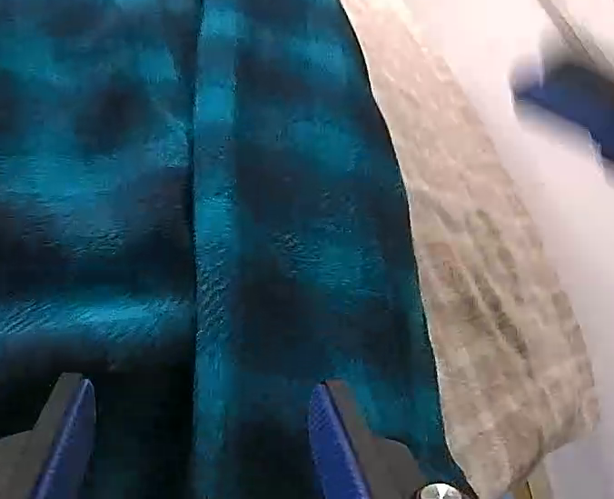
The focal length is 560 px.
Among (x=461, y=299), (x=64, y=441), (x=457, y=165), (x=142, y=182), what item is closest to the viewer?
(x=64, y=441)

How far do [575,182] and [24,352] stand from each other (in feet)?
3.73

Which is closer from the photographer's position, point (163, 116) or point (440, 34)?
point (163, 116)

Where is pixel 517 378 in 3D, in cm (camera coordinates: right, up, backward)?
(17.9, -10.4, -43.7)

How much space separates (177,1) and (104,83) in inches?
3.34

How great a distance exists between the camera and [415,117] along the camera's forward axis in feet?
1.81

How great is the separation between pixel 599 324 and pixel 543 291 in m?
0.56

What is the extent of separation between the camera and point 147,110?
0.652 feet

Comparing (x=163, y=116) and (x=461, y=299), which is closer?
(x=163, y=116)

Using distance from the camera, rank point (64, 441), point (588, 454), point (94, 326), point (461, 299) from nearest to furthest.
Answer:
point (64, 441) < point (94, 326) < point (461, 299) < point (588, 454)

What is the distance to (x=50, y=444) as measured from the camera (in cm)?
8.4

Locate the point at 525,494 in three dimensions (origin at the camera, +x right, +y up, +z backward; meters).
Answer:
(0.503, -0.522, -1.085)

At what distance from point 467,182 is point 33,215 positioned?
0.49 metres

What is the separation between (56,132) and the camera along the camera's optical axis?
16.8 centimetres

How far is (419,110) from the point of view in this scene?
0.57 m

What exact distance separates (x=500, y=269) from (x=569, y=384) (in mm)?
140

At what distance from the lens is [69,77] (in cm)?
18.4

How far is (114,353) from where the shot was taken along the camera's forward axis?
0.14 metres

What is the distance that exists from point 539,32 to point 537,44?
0.03 meters

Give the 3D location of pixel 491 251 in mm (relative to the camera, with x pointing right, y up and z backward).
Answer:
(180, -1, -522)

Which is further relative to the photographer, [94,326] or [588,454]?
[588,454]

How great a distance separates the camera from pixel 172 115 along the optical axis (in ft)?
0.67

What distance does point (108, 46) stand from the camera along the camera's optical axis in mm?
205
